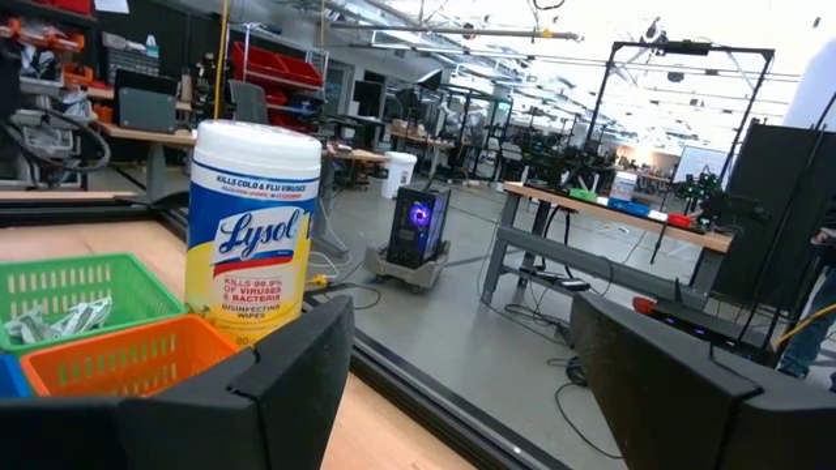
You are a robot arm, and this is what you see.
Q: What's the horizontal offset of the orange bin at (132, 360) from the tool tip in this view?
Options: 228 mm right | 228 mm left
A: 228 mm left
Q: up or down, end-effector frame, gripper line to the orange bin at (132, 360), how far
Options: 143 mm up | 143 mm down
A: 143 mm down
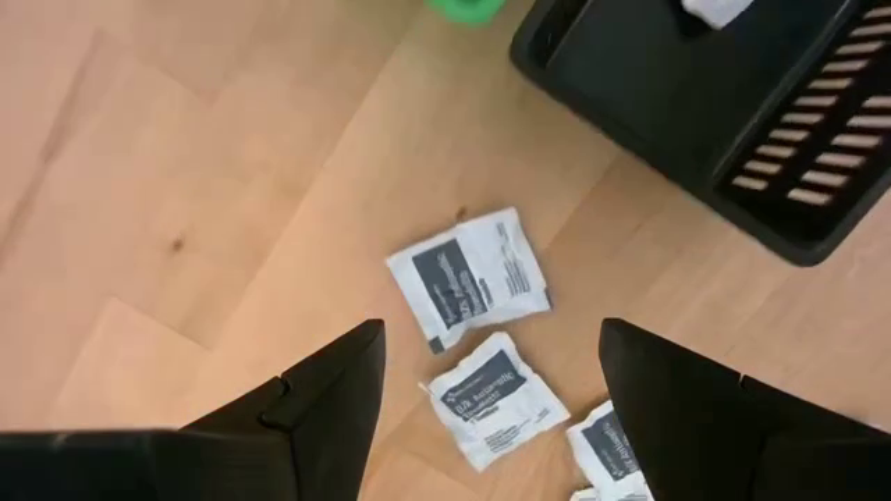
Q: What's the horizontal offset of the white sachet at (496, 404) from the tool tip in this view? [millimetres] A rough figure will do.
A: 11 mm right
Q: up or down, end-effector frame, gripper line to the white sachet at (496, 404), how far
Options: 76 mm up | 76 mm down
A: 76 mm down
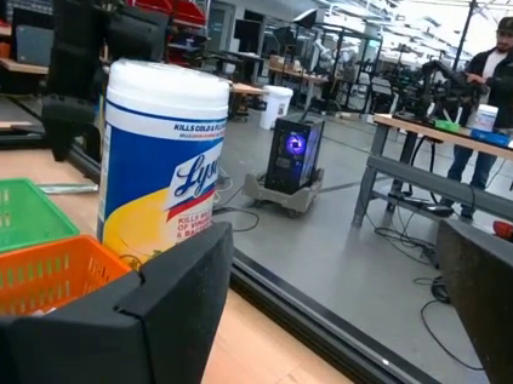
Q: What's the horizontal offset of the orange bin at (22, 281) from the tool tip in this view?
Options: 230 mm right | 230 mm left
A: 230 mm left
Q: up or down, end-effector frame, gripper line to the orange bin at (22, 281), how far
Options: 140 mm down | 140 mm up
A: 140 mm down
